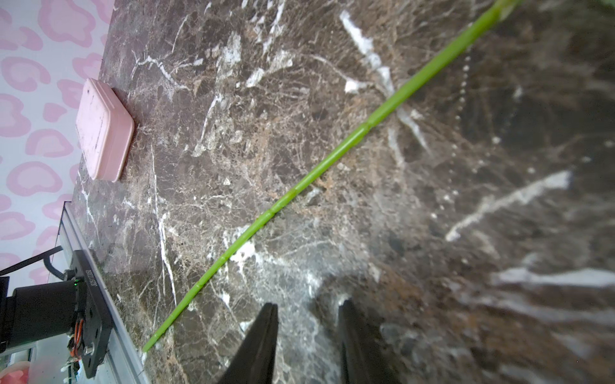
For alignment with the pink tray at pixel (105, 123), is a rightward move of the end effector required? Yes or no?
No
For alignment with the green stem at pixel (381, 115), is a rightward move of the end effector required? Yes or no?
Yes
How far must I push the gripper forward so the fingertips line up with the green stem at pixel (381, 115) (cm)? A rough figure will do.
4 cm
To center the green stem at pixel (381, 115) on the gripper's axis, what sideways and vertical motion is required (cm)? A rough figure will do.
3 cm right, 7 cm up
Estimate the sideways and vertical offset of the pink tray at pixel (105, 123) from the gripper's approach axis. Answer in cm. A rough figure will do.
24 cm left, 4 cm up
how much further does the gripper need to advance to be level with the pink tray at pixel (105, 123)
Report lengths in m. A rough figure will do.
0.20 m
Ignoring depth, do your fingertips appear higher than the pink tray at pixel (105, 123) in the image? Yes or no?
No
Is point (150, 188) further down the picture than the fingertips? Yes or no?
No
